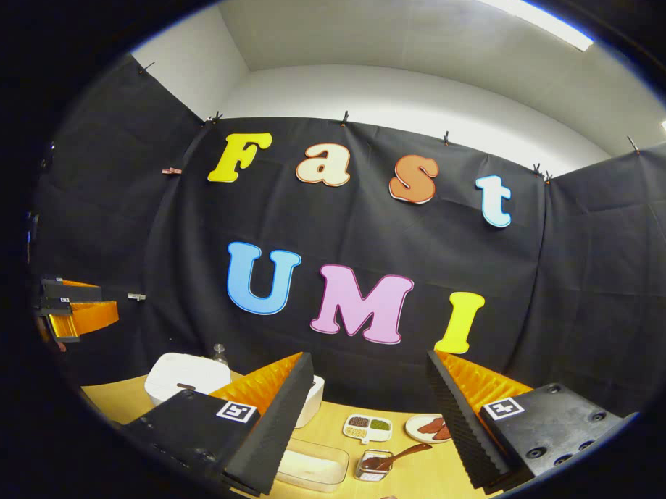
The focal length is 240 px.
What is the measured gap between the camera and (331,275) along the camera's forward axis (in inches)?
34.84

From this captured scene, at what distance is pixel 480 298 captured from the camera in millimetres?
803

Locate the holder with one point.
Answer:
(371, 468)

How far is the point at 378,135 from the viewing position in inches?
40.79

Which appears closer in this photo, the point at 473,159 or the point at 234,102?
the point at 473,159

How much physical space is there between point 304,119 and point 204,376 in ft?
4.299

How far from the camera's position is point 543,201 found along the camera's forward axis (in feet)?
2.777

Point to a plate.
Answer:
[427, 428]

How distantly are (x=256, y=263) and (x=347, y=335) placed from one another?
0.487 m

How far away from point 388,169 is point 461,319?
31.44 inches

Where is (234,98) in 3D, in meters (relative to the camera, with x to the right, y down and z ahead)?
(-0.753, -1.188, 1.203)

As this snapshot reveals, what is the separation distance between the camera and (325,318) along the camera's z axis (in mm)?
864

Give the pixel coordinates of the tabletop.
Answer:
[411, 476]

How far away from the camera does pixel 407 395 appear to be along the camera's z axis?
0.767m

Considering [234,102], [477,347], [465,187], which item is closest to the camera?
[477,347]

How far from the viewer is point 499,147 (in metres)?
1.179

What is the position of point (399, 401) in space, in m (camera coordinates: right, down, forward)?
(0.252, 0.739, 0.766)

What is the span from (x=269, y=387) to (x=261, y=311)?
0.863 m

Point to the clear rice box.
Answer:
[313,466]

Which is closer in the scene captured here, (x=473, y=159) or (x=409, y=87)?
(x=473, y=159)

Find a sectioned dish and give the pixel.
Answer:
(367, 428)
